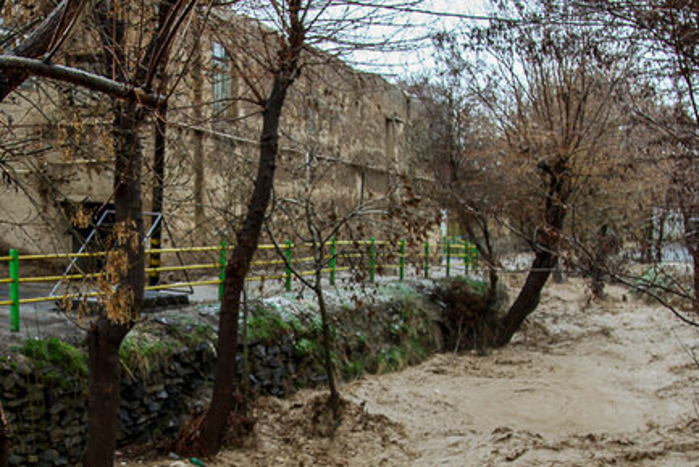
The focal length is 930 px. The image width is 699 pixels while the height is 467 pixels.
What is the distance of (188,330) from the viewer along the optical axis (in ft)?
36.5

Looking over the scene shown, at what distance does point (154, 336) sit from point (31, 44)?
732 cm

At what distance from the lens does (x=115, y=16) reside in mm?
6384

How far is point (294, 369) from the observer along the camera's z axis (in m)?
12.8

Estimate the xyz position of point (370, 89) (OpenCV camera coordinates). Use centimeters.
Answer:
(24, -190, 1297)

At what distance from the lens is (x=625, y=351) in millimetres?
19074

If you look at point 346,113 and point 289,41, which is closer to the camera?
point 289,41

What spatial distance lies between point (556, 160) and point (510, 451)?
799 centimetres

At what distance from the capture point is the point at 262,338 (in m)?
12.3

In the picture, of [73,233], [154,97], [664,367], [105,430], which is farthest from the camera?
[664,367]

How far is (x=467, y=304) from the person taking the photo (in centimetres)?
1870

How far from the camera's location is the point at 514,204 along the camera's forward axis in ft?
60.8

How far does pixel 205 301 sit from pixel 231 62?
17.4ft

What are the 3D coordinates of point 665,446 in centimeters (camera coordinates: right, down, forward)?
(359, 247, 1116)

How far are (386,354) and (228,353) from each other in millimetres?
5770

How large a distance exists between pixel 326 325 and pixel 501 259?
10.1 metres

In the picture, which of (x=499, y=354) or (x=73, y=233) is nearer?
(x=73, y=233)

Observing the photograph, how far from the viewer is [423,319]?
17324 millimetres

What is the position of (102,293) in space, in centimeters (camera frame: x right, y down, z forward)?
(-199, 48, 735)

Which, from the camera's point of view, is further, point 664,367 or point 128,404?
point 664,367

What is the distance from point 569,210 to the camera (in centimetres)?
1739

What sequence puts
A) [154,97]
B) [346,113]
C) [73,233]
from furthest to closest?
[346,113], [73,233], [154,97]

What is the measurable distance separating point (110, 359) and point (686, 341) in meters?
14.6
